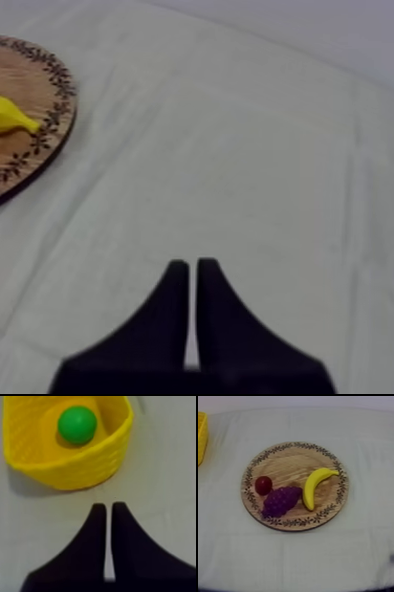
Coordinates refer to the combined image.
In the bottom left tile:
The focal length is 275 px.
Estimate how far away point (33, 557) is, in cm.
41.0
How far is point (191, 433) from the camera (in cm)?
47.0
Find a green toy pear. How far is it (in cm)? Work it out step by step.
Pixel: (77, 425)
Edge pixels: (77, 406), (77, 445)
Size in pixels = 445 - 406 = 39 px
Physical size ≈ 6.8 cm
Distance = focal length × physical size / size in pixels = 275 × 6.8 / 39 = 47.9 cm
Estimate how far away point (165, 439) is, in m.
0.475
